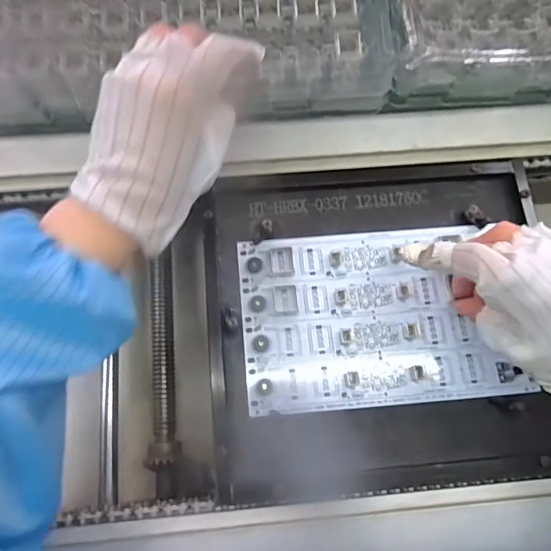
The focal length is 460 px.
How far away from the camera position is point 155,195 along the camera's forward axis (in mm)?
254

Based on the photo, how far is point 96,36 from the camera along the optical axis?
13.93 inches

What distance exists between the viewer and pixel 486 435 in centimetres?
32.9

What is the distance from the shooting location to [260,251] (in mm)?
357

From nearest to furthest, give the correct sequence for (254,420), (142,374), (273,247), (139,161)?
(139,161) → (254,420) → (273,247) → (142,374)

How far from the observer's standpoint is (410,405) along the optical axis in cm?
33.0

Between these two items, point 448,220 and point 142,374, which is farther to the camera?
point 142,374

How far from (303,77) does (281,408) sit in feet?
0.84

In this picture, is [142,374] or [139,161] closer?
[139,161]

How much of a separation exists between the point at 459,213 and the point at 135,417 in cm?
33.5

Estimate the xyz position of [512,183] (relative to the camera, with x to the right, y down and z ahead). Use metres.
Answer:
(0.189, -0.073, 0.373)

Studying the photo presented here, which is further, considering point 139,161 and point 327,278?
point 327,278

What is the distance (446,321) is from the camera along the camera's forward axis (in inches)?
13.75

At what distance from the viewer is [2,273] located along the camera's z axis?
21.2 cm

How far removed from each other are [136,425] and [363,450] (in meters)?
0.21

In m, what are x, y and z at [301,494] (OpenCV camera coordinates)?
(0.018, 0.149, 0.317)

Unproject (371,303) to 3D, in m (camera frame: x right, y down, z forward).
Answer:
(0.072, 0.021, 0.349)

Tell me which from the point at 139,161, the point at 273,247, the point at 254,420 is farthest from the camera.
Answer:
the point at 273,247

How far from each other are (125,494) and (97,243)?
253mm

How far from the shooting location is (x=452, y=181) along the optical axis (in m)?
0.38

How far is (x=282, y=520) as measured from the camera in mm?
302

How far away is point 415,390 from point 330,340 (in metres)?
0.07

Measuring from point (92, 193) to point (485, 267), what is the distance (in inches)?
9.08
